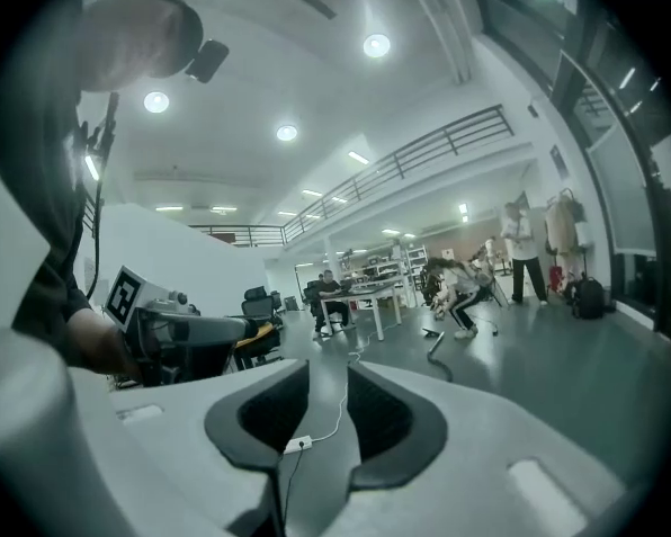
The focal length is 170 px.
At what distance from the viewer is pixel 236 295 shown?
3552mm

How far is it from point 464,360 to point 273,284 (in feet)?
21.68

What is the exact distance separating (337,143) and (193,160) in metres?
4.52

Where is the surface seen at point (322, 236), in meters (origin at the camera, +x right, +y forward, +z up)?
(-0.389, 5.098, 0.960)

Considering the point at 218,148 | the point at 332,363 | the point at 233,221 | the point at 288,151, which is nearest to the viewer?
the point at 332,363

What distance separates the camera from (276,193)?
683.8cm

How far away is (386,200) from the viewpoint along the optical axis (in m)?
3.65

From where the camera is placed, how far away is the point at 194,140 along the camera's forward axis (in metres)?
3.10

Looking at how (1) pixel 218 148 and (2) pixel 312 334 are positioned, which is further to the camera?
(1) pixel 218 148

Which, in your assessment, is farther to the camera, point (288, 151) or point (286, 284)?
point (286, 284)

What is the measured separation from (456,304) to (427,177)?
8.408 ft

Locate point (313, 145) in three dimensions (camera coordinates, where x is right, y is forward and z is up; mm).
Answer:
(-667, 4698, 3879)

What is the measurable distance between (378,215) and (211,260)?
4058mm

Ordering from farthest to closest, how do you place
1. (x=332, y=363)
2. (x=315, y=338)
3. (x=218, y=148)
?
(x=218, y=148) > (x=315, y=338) > (x=332, y=363)

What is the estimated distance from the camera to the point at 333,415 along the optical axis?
3.434 ft

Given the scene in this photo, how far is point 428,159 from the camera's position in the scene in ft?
9.88

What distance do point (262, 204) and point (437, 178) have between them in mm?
7194

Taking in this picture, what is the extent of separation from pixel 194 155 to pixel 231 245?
323.0cm

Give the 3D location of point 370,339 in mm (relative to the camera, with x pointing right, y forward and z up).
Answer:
(541, 2426, -1071)

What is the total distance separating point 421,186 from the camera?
10.168ft

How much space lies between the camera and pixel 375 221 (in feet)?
14.72

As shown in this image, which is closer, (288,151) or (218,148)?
(218,148)

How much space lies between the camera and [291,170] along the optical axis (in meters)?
5.66
